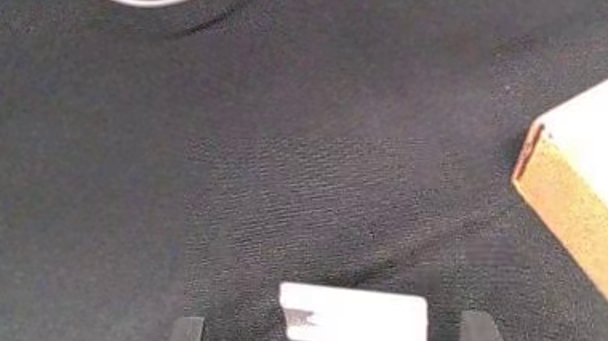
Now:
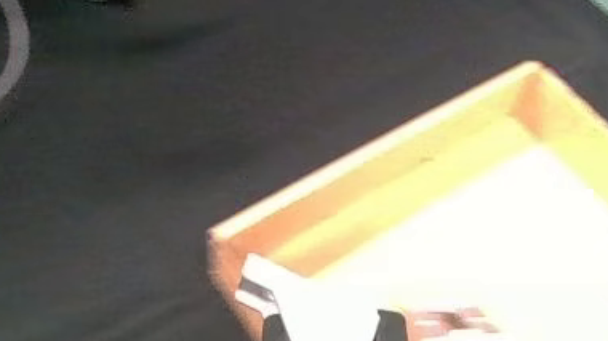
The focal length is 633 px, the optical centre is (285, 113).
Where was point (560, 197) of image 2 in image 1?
out of view
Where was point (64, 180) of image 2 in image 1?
[312, 70]
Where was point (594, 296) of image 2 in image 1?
out of view
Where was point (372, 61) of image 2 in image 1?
out of view
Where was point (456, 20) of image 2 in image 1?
out of view
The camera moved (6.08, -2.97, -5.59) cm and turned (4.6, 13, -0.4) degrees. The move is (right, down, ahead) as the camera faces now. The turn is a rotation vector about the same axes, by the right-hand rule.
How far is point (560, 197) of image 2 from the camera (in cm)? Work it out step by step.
In image 1: out of view, so can't triangulate
Estimated depth ≈ 33.3 cm
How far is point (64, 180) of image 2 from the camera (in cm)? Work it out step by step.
In image 1: (312, 70)
Lens distortion: small
Without the rotation = (312, 70) rotated by (-4.6, -13, 0.4) degrees = (167, 121)
Shift in x = 167 - 64 = 103 px
Pixels from centre = 167 - 285 = -118 px
Depth = (focal length · move right - pixels from centre · move ahead) / shift = (633 · 6.08 - (-118) · (-5.59)) / 103 = (3848.64 - 659.62) / 103 = 3189.02 / 103 = 31.0 cm
